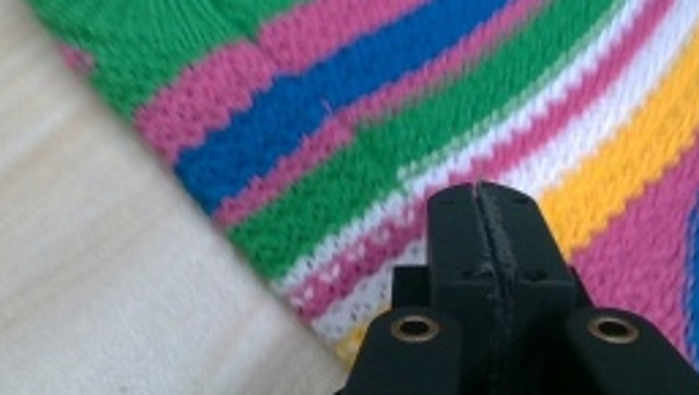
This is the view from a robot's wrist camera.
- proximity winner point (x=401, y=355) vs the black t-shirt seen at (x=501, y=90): No black t-shirt in this image.
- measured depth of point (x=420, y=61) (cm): 12
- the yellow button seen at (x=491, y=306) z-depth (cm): No yellow button in view.
